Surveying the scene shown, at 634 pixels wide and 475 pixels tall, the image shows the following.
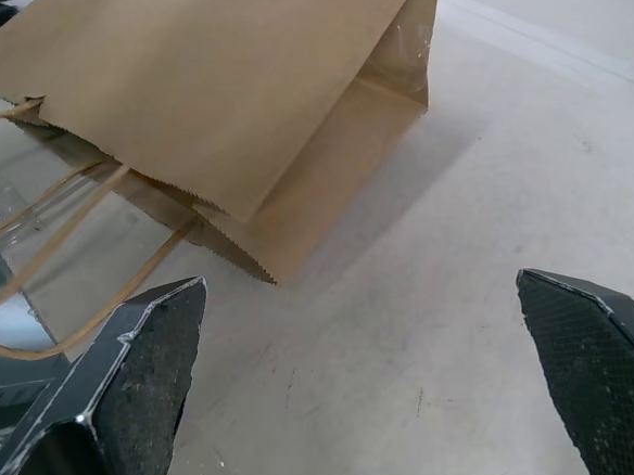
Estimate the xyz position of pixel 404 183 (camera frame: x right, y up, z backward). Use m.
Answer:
(0.043, 0.026, -0.211)

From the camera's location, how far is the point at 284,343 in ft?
0.536

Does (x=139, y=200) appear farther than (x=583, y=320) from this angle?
Yes

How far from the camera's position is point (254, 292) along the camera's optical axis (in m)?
0.177

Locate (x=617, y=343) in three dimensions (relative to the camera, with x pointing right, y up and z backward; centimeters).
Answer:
(4.8, -1.7, -6.7)

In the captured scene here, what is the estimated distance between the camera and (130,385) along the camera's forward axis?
0.064 m

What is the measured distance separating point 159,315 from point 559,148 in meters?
0.223

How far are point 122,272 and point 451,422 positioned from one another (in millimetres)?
145

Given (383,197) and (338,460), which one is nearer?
(338,460)

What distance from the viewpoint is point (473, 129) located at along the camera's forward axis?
234 mm

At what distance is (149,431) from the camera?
69 mm

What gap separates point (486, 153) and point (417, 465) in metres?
0.157

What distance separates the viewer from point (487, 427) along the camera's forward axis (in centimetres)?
14.2

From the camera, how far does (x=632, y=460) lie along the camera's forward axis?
0.209 feet

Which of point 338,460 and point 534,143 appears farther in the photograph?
point 534,143

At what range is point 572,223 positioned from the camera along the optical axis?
192 millimetres

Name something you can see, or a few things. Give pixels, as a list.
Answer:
- bag (219, 77)

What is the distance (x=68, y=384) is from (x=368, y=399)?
0.362ft
